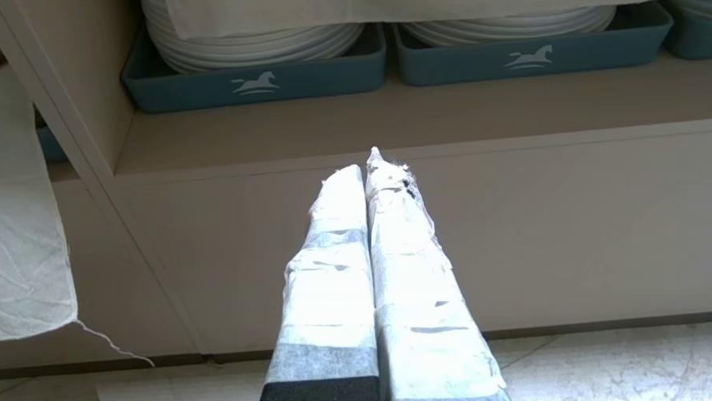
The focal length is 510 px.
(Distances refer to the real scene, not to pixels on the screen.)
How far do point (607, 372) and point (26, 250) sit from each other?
2.407 feet

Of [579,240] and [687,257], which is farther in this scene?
[687,257]

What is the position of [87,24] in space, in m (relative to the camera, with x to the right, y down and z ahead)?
(-0.236, -0.155, 0.433)

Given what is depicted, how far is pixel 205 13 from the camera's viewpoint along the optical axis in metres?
0.443

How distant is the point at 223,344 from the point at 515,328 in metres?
0.409

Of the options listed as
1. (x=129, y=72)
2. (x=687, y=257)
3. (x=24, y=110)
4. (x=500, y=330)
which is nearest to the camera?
(x=24, y=110)

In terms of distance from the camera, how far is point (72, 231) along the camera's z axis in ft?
1.624

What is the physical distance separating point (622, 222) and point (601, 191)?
0.226 ft

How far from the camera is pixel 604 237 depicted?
0.586m

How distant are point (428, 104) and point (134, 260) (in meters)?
0.349

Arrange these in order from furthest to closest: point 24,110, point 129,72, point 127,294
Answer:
point 127,294
point 129,72
point 24,110

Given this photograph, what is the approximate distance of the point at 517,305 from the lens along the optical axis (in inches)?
26.64

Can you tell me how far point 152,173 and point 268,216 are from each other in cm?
11.9

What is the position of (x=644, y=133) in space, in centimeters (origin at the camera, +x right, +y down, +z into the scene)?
(26.2, -6.1, 47.7)

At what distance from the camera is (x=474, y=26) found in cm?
48.6

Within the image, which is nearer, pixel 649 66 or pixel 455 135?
pixel 455 135

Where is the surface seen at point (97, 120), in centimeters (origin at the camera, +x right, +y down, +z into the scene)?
(-22.8, -7.0, 43.6)

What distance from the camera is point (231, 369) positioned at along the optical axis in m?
0.741

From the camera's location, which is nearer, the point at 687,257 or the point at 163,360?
the point at 687,257

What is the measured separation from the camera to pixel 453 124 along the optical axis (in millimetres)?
481

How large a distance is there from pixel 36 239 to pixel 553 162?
0.494 m

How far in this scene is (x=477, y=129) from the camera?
1.556ft

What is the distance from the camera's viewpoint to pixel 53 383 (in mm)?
730
